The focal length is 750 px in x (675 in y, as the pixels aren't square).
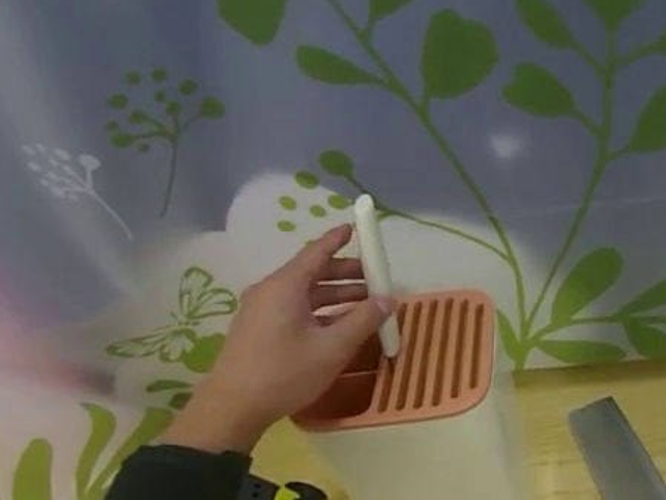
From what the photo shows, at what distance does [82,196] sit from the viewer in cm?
57.6

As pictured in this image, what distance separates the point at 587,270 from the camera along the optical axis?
1.868 feet

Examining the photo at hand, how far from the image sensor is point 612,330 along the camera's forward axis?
603 mm

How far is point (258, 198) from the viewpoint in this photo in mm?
638

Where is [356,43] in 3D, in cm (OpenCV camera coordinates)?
(1.7, -14.0, 48.8)

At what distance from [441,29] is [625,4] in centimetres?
11.1

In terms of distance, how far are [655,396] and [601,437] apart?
71mm

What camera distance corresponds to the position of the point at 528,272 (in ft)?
1.91

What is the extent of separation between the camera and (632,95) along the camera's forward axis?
0.45 metres

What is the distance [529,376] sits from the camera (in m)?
0.71

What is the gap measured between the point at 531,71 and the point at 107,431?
1.519 ft

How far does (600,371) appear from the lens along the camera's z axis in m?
0.68

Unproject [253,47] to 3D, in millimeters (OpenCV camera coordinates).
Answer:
(-47, -147, 545)

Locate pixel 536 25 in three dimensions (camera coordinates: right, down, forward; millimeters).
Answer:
(119, -150, 446)

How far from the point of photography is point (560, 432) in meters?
0.63
